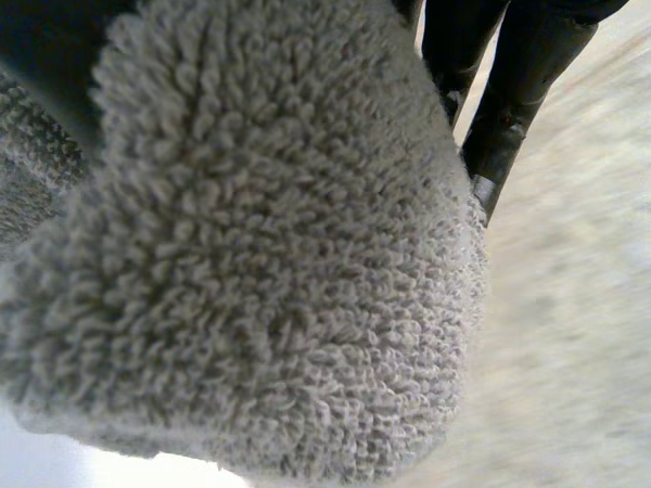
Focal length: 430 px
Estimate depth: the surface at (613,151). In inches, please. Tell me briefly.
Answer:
The range from the camera to the surface at (613,151) is 21 inches.
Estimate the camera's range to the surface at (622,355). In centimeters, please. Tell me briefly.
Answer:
The depth of the surface at (622,355) is 44 centimeters.
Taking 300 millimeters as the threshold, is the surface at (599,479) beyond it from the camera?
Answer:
Yes.
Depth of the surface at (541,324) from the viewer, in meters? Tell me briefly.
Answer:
Seen from the camera, the surface at (541,324) lies at a depth of 0.47 meters.
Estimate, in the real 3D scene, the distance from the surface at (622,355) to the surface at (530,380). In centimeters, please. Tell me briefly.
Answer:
The distance separating the surface at (622,355) and the surface at (530,380) is roughly 9 centimeters.
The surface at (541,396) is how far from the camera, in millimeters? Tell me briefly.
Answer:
The distance from the camera to the surface at (541,396) is 446 millimeters.
